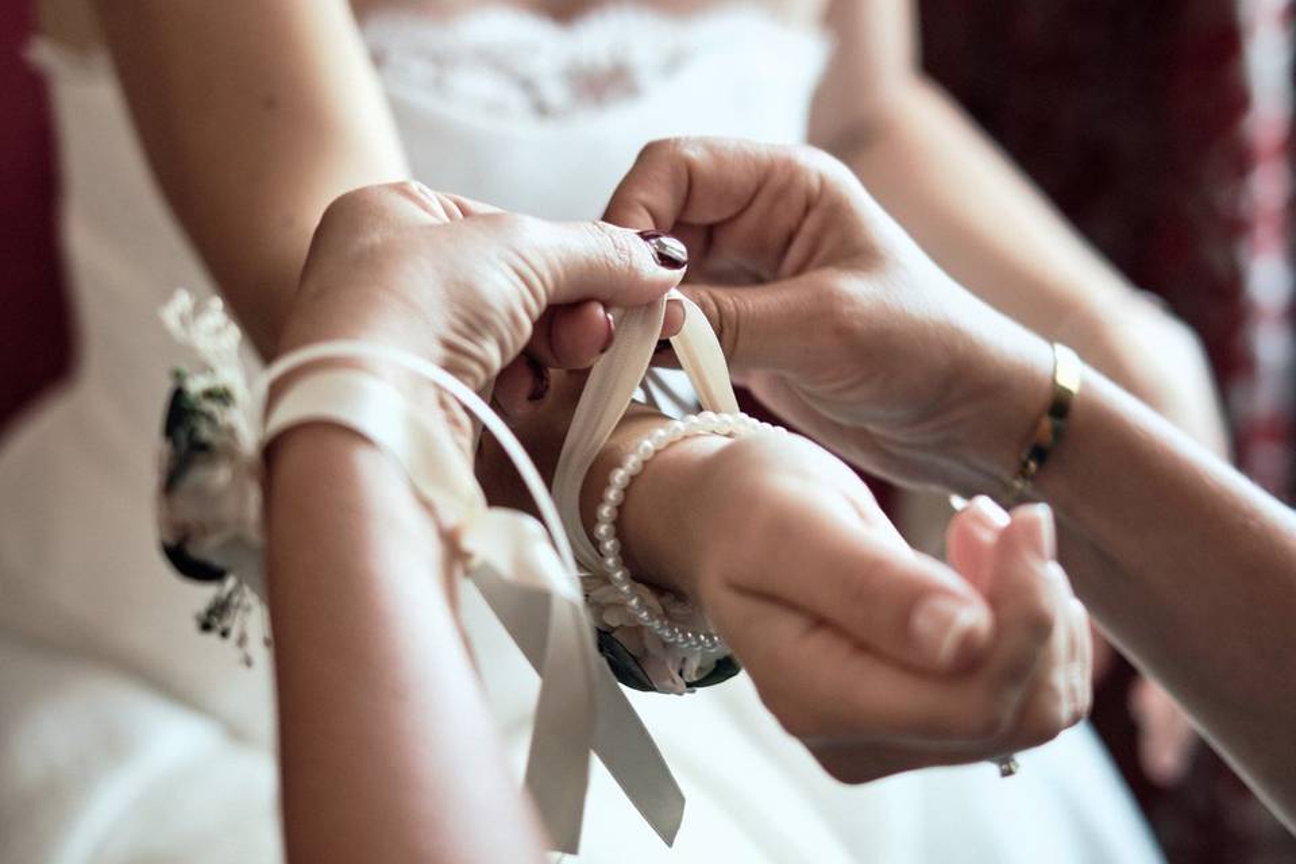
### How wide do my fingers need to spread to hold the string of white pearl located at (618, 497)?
Around 5.7 centimetres

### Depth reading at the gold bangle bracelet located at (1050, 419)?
Around 66.9 centimetres

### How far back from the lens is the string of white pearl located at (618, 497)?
Around 55.6 centimetres

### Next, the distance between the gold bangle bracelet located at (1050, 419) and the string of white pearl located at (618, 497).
Around 18.5 centimetres

